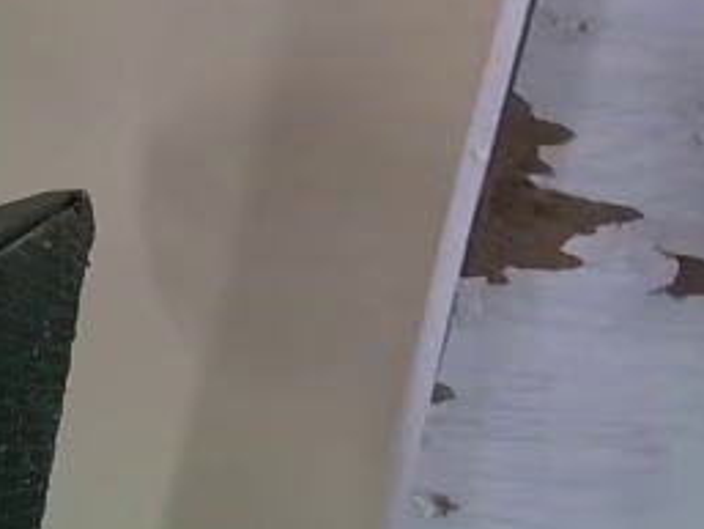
How far off is pixel <373, 80> from whoever took this picture in millimeters?
110 millimetres.
what depth is pixel <604, 453> at
In millimeters, please.
119 millimetres.
Could you estimate how far pixel <595, 138> is from the camera in millimeters?
113 millimetres.
what is distance of pixel <220, 146> to the camera
In millimeters, please.
113 millimetres.
